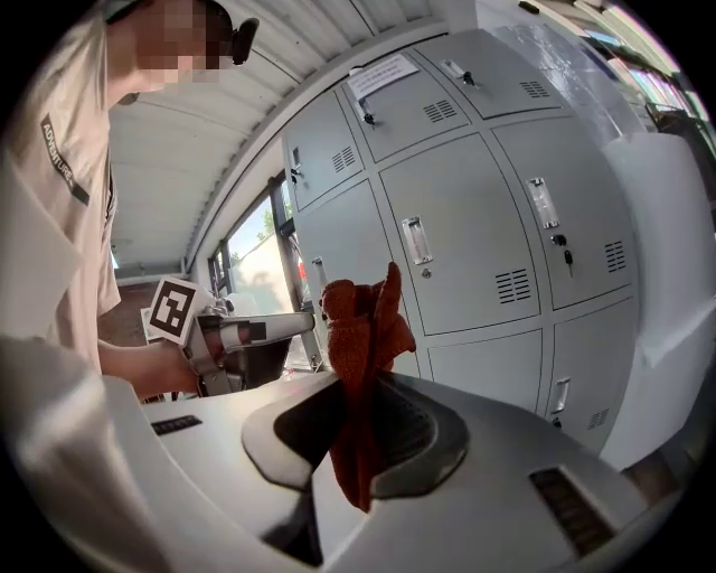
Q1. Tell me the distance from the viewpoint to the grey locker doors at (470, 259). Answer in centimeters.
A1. 31.7 centimetres.

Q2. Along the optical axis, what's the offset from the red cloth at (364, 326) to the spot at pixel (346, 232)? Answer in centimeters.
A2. 35.1 centimetres.

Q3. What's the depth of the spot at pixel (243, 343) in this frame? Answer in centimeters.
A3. 15.7 centimetres.

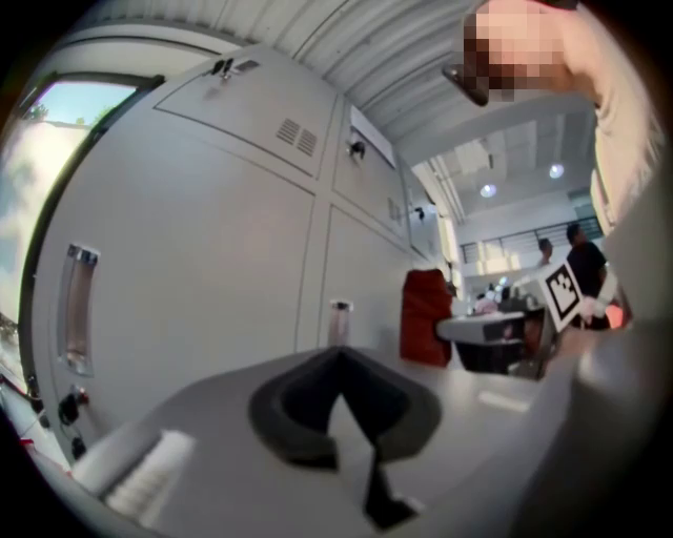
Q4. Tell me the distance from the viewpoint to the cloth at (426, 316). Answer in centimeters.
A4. 16.0 centimetres.

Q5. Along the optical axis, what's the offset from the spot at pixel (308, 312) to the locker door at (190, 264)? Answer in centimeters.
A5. -7.6 centimetres.

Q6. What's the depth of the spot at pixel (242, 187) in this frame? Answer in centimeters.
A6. 15.3 centimetres.

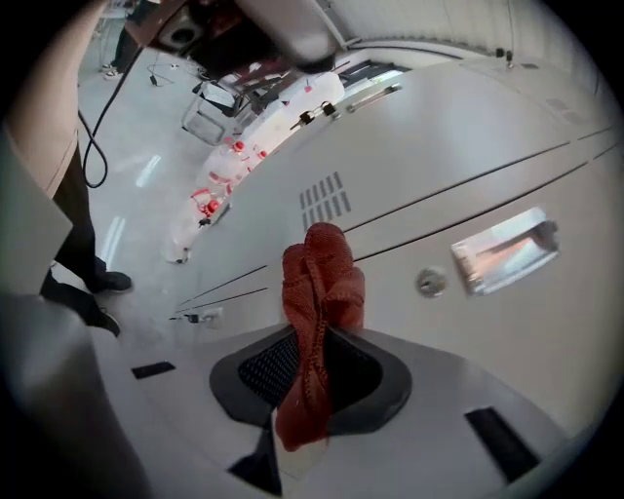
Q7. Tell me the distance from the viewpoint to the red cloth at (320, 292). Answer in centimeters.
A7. 9.9 centimetres.

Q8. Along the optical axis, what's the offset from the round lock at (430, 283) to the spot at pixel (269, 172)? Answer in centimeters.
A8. 19.3 centimetres.

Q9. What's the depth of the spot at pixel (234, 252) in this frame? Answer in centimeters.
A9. 27.3 centimetres.

